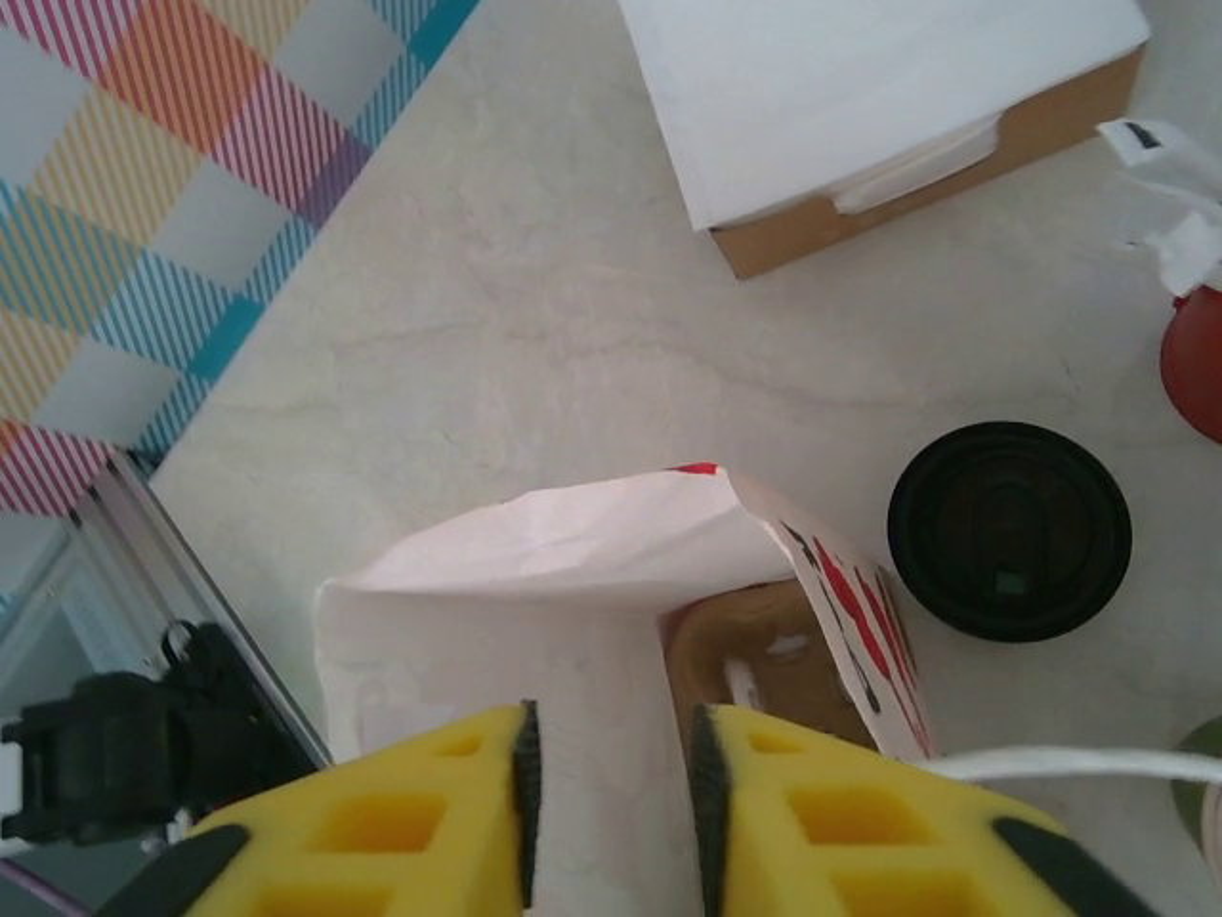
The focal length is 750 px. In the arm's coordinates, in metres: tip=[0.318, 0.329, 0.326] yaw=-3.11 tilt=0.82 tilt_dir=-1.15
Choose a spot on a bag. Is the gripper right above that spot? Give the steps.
Bag: at (556, 554)
Spot straight below the gripper: (851, 694)
Offset right in the image ≈ -0.047 m
Offset up in the image ≈ 0.038 m
Image right, in the arm's axes = (cos(yaw), sin(yaw)) = (cos(-3.11), sin(-3.11)) = (-1.000, -0.032)
Image up, in the arm's axes = (-sin(yaw), cos(yaw)) = (0.032, -1.000)
Move = offset right × image right + offset up × image up = -0.047 × (-1.000, -0.032) + 0.038 × (0.032, -1.000) = (0.048, -0.036) m
New position = tip + move = (0.318, 0.329) + (0.048, -0.036) = (0.366, 0.293) m
Distance to move = √(0.048² + (-0.036)²) = 0.060 m
Lined up (within 0.02 m)? 0.060 ≥ 0.02, so no
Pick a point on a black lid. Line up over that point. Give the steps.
Black lid: at (1007, 530)
Spot straight below the gripper: (851, 694)
Offset right in the image ≈ 0.074 m
Offset up in the image ≈ 0.067 m
Image right, in the arm's axes = (cos(yaw), sin(yaw)) = (cos(-3.11), sin(-3.11)) = (-1.000, -0.032)
Image up, in the arm's axes = (-sin(yaw), cos(yaw)) = (0.032, -1.000)
Move = offset right × image right + offset up × image up = 0.074 × (-1.000, -0.032) + 0.067 × (0.032, -1.000) = (-0.072, -0.069) m
New position = tip + move = (0.318, 0.329) + (-0.072, -0.069) = (0.246, 0.260) m
Distance to move = √((-0.072)² + (-0.069)²) = 0.100 m
Already lined up (within 0.02 m)? 0.100 ≥ 0.02, so no
